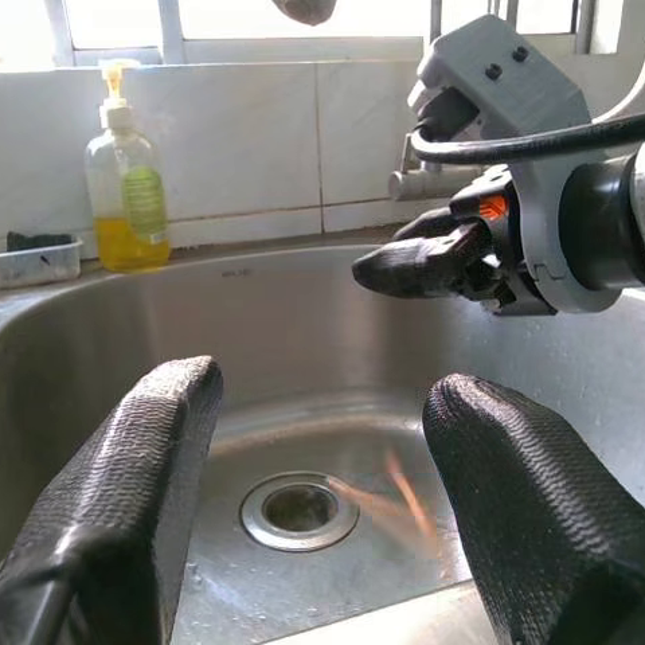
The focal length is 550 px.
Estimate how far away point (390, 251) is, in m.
0.241
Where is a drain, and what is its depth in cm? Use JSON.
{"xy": [293, 511], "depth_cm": 47.7}
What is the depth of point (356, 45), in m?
0.628
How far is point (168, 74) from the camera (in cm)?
52.9
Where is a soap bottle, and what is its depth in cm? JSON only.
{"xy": [122, 168], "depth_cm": 47.9}
